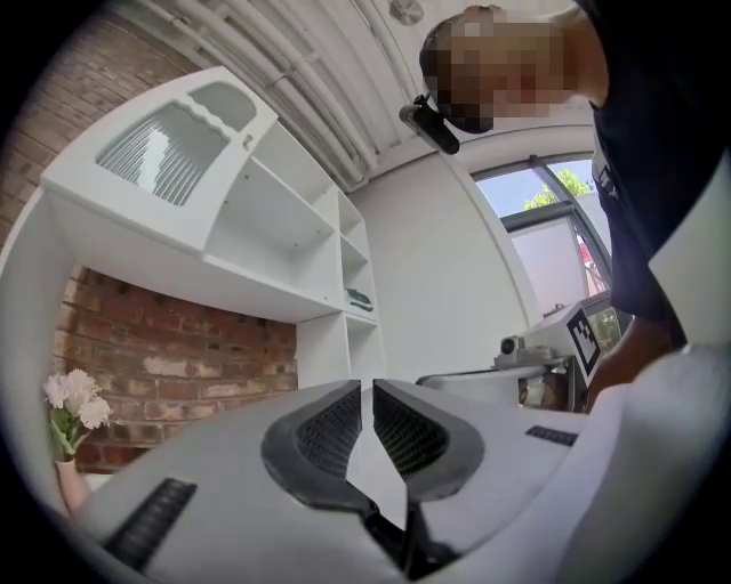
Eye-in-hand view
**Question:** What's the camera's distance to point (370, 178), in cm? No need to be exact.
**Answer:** Point (370, 178) appears at a camera distance of 165 centimetres.

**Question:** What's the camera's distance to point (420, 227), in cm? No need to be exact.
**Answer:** Point (420, 227) appears at a camera distance of 121 centimetres.

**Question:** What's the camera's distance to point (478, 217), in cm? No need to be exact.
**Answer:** Point (478, 217) appears at a camera distance of 102 centimetres.

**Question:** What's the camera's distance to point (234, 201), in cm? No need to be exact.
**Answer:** Point (234, 201) appears at a camera distance of 44 centimetres.

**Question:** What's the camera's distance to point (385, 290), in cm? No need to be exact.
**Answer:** Point (385, 290) appears at a camera distance of 118 centimetres.

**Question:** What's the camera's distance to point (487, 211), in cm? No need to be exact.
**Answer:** Point (487, 211) appears at a camera distance of 99 centimetres.

